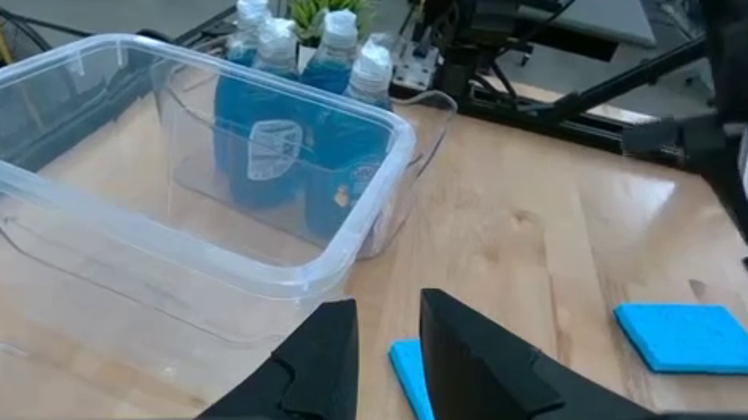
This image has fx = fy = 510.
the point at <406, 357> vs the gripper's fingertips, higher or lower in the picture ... lower
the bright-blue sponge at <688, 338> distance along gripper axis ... 10.3 inches
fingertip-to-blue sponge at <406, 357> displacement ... right by 1.5 inches, down by 6.3 inches, forward by 8.2 inches
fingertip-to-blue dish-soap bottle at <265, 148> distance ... 13.1 inches
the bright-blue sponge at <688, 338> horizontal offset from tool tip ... right by 10.9 inches
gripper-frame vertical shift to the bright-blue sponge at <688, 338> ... down by 7.1 inches
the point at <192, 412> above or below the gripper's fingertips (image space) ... below
